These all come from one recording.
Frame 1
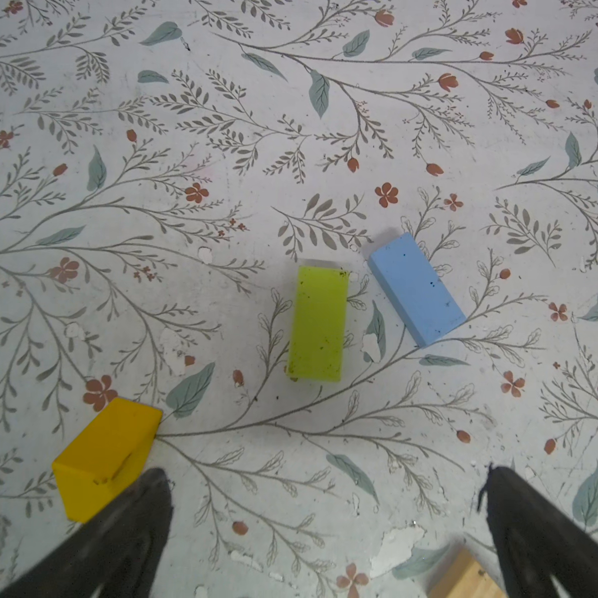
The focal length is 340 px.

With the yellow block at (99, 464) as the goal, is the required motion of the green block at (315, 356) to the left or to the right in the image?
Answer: left
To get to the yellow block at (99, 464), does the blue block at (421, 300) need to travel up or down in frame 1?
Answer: down
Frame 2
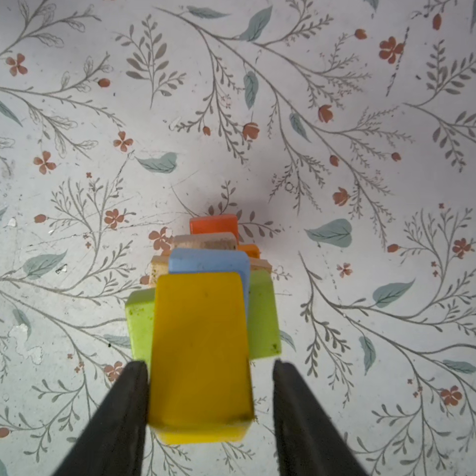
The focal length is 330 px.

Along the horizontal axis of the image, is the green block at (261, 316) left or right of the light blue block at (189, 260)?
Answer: right
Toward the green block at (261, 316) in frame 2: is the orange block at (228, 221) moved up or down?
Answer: down
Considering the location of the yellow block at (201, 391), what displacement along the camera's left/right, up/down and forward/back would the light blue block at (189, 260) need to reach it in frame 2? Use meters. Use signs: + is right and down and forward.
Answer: (0.005, 0.029, -0.025)
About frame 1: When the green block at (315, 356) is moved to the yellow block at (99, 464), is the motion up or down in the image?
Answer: down
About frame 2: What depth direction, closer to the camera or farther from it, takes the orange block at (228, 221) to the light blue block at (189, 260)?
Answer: closer
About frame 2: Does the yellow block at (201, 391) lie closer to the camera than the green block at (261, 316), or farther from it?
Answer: closer
